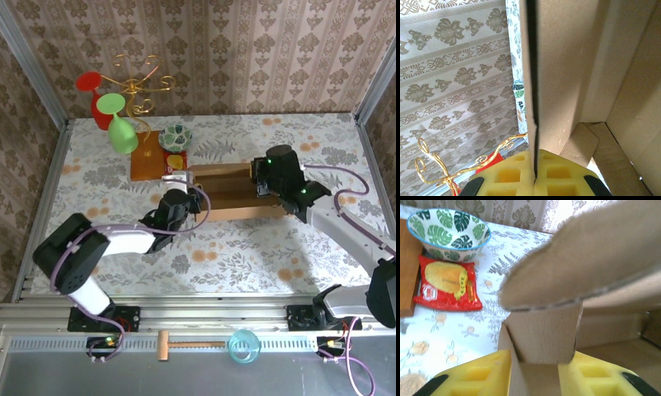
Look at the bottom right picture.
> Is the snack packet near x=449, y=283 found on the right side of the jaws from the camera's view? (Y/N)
N
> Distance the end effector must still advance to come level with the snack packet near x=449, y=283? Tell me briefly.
Close to 14.1 cm.
